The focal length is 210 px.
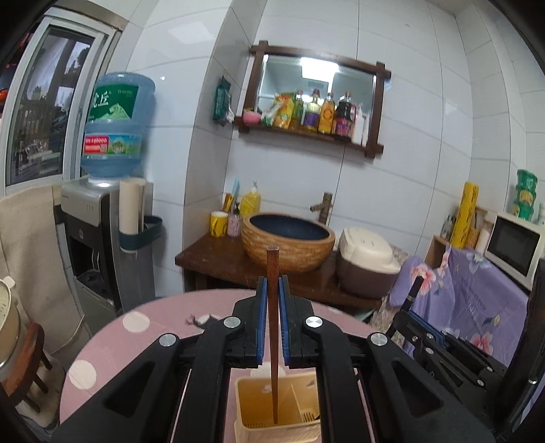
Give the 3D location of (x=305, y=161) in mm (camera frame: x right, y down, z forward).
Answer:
(165, -344, 1019)

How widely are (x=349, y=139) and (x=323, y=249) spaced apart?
1.755 ft

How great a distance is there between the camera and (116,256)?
23.06 inches

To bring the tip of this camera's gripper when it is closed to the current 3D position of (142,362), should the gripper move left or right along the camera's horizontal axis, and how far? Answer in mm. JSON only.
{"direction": "left", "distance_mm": 43}

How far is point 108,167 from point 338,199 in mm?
1050

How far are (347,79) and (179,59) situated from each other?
83.7 centimetres

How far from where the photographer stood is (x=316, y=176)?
3.389 feet

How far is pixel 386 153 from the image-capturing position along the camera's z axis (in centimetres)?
94.0

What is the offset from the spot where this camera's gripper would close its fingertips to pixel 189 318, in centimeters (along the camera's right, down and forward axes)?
(-20.5, 18.7, 32.1)

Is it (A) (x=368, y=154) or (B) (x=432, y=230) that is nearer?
(A) (x=368, y=154)

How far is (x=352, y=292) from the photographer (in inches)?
26.38

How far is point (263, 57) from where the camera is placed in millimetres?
854

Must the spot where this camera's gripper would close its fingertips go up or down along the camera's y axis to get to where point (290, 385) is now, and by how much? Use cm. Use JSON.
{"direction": "down", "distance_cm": 16.2}

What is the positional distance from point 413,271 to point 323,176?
25.08 inches

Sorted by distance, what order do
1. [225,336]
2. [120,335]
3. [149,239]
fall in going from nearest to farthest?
1. [225,336]
2. [120,335]
3. [149,239]

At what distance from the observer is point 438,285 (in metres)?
0.616

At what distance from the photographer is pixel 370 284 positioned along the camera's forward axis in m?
0.628

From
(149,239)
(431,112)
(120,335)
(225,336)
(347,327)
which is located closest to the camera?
(225,336)

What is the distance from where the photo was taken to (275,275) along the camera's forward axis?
0.112m

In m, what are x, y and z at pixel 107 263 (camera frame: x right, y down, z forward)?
(-0.569, 0.122, 0.543)

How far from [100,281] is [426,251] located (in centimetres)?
174.6

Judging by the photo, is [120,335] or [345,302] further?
[345,302]

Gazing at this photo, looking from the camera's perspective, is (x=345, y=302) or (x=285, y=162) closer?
(x=345, y=302)

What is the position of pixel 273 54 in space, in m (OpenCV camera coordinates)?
(0.004, -0.959, 0.857)

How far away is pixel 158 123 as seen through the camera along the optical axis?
662 millimetres

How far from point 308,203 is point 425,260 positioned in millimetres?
842

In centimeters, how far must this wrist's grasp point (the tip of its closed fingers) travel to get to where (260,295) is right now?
3.2
